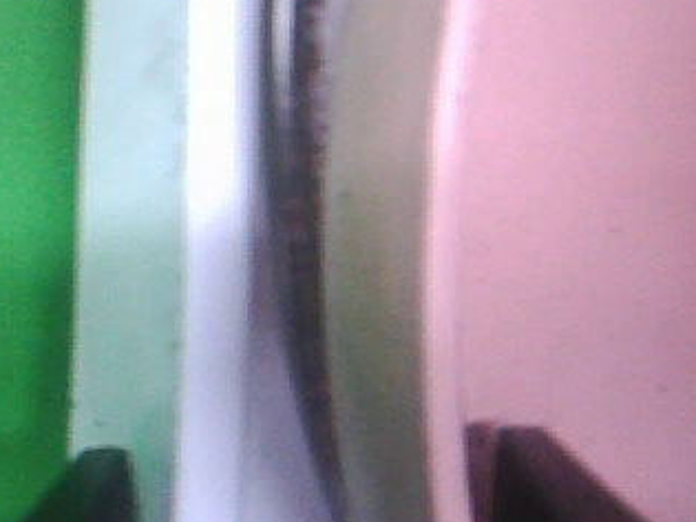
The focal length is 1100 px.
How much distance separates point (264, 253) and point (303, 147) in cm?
1.4

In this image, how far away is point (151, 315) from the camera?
0.380ft

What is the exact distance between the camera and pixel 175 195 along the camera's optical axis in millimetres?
112

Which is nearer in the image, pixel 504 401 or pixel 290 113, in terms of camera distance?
pixel 290 113

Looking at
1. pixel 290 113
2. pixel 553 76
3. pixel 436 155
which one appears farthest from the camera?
pixel 553 76

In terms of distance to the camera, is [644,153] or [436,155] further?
[644,153]

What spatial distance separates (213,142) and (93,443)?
4.0cm

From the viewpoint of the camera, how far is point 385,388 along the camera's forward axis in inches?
3.50

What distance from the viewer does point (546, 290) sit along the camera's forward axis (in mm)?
136

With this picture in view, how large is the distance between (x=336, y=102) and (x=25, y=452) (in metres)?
0.078

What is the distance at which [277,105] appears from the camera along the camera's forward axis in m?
0.107

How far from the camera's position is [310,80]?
0.343ft

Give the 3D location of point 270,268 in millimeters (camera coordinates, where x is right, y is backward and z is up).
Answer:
(-8, -115, -1)

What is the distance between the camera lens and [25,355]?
14.6cm

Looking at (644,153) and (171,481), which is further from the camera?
(644,153)

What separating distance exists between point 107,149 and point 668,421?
0.278 feet

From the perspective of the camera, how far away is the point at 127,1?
0.388ft

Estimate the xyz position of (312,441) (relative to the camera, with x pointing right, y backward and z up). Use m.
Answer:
(-0.004, -0.117, -0.019)

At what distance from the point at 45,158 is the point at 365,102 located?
0.229 ft

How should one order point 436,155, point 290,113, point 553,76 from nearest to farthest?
point 436,155
point 290,113
point 553,76

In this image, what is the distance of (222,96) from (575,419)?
0.064 metres

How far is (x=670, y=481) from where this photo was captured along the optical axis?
0.512 feet

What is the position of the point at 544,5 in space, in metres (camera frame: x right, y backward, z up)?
(0.023, -0.131, 0.030)
